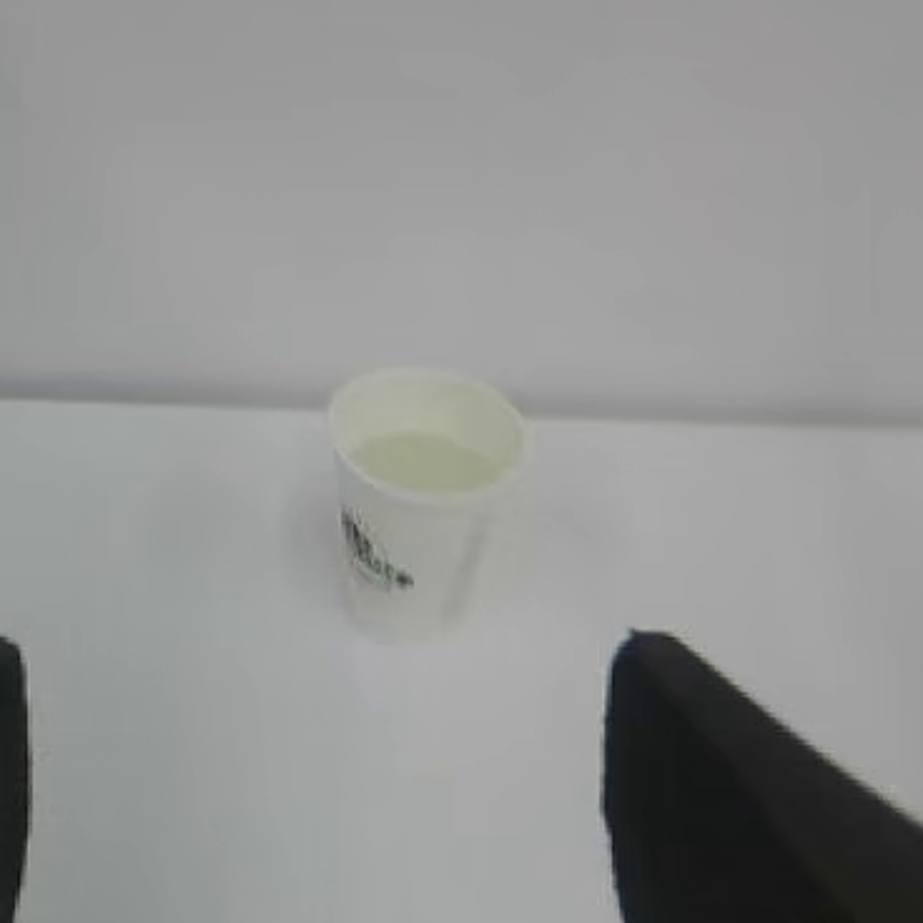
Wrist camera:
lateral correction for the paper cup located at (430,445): Right
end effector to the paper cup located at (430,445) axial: 42 centimeters
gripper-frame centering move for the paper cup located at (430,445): Right: 6 centimeters and down: 15 centimeters
